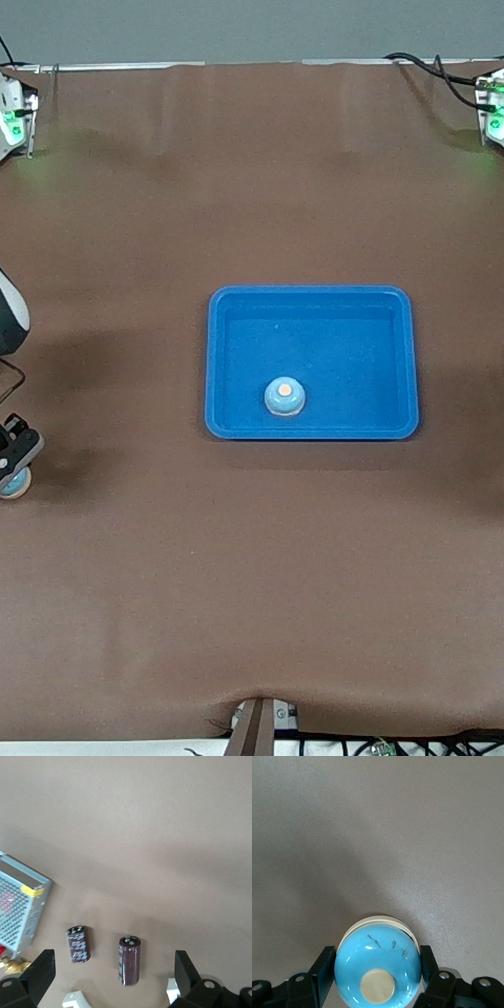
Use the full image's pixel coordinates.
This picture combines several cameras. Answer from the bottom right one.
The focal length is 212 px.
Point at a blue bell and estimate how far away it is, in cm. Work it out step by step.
Location: (378, 967)
Edges: (335, 961), (420, 961)
Apparent size = 420 - 335 = 85 px
Real size ≈ 5.3 cm
Distance from the camera = focal length × real size / apparent size = 212 × 5.3 / 85 = 13.2 cm
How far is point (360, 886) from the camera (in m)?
0.159
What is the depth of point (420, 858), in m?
0.165
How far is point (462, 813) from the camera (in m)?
0.170
